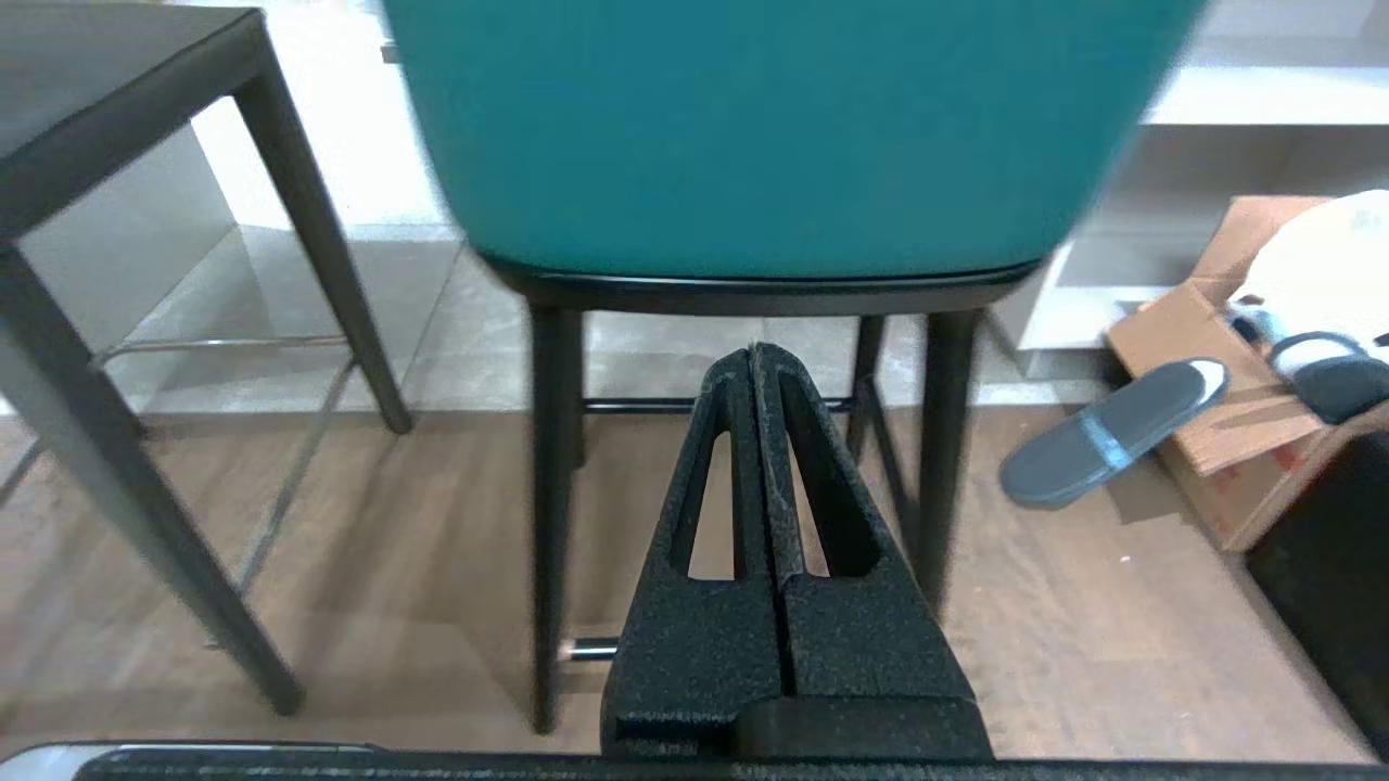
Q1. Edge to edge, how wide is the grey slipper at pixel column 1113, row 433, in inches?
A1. roughly 3.9 inches

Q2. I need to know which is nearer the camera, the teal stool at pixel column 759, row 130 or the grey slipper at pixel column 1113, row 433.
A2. the teal stool

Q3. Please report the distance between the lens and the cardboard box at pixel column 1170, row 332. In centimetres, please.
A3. roughly 99.2 centimetres

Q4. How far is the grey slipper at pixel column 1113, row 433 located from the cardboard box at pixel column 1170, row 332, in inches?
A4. roughly 7.5 inches

